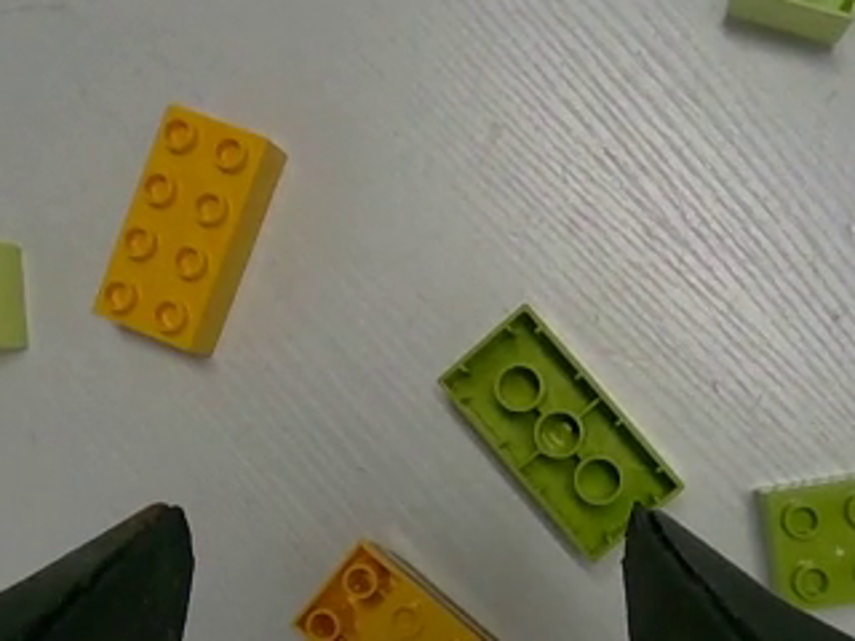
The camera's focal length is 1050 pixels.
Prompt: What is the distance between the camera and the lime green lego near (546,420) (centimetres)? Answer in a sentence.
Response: The lime green lego near (546,420) sits 28.2 centimetres from the camera.

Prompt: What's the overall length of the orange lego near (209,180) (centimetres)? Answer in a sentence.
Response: Tip to tip, the orange lego near (209,180) measures about 6.2 centimetres.

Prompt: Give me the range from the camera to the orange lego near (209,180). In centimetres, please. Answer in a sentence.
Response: The depth of the orange lego near (209,180) is 29.1 centimetres.

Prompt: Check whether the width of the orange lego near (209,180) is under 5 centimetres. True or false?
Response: true

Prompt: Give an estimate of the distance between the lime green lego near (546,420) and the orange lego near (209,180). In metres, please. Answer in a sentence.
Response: Going straight from the lime green lego near (546,420) to the orange lego near (209,180) covers 0.115 metres.

